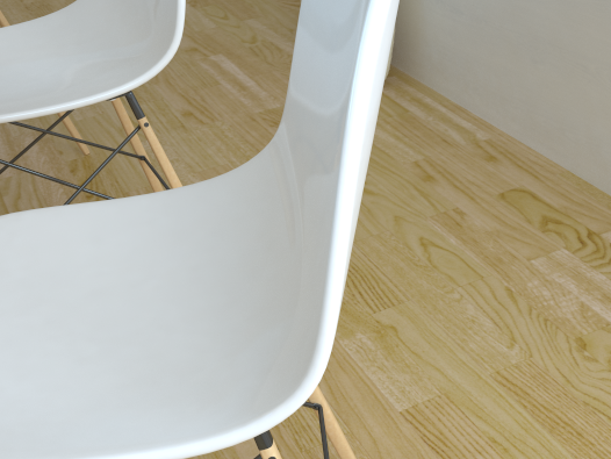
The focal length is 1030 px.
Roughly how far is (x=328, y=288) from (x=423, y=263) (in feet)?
3.70

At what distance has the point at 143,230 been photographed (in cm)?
107

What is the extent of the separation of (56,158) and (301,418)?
112cm

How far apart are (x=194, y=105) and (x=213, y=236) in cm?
156

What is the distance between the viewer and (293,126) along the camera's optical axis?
41.2 inches

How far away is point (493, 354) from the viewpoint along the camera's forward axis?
157 centimetres

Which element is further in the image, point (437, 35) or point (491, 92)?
point (437, 35)

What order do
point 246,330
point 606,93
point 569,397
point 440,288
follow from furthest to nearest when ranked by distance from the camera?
point 606,93 > point 440,288 > point 569,397 > point 246,330

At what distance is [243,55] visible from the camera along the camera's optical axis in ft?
9.31

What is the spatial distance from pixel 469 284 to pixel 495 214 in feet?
0.79

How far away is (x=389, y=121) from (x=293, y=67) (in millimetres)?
1330

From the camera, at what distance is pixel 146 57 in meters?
1.48

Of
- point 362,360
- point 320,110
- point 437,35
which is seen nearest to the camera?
point 320,110

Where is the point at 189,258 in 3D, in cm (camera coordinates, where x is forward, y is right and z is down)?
(102, -11, 3)

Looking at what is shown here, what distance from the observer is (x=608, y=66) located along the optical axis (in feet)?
5.99

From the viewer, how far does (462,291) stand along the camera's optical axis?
1.72 metres

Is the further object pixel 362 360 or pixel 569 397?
pixel 362 360

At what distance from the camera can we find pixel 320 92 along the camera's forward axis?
97 cm

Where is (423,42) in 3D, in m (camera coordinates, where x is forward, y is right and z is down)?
(2.46, 0.29, -0.45)

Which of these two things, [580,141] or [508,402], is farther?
[580,141]

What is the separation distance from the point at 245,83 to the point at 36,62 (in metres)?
1.10

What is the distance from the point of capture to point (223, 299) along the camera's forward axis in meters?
0.96

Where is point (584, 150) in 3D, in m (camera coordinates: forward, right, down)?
(1.98, 0.55, -0.15)
